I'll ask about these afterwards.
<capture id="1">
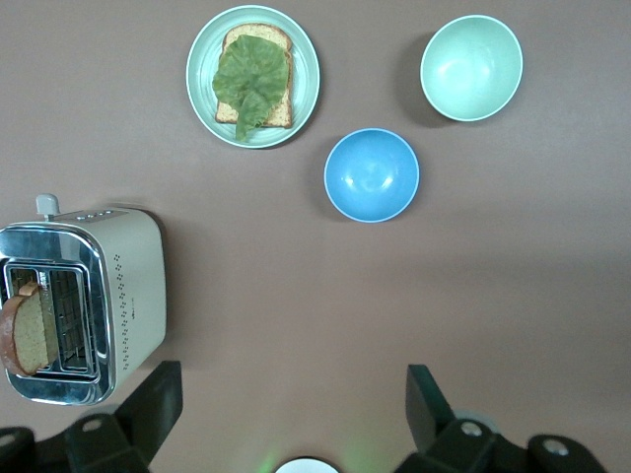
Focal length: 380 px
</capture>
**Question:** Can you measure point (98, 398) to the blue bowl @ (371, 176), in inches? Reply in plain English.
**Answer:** Close to 19 inches.

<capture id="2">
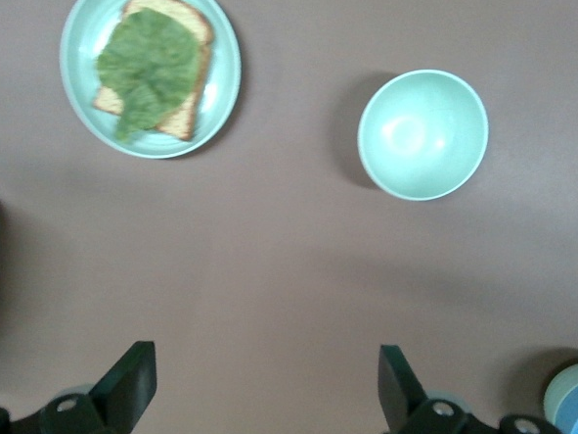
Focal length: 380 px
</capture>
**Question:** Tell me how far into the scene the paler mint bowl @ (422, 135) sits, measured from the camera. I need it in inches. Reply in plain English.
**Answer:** 17 inches from the camera.

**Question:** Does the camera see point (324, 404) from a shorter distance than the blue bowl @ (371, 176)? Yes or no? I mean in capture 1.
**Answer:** No.

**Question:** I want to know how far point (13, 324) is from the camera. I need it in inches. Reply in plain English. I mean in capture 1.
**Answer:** It's 17 inches away.

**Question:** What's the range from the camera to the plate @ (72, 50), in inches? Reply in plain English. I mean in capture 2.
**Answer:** Roughly 17 inches.

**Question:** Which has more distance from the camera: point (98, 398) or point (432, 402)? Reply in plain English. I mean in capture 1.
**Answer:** I'd go with point (98, 398).

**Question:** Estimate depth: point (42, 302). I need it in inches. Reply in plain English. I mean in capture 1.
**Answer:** It's roughly 19 inches from the lens.

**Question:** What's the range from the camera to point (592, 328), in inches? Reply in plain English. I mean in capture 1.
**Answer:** Looks like 25 inches.

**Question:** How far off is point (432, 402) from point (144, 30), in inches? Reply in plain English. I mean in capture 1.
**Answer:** Looks like 26 inches.

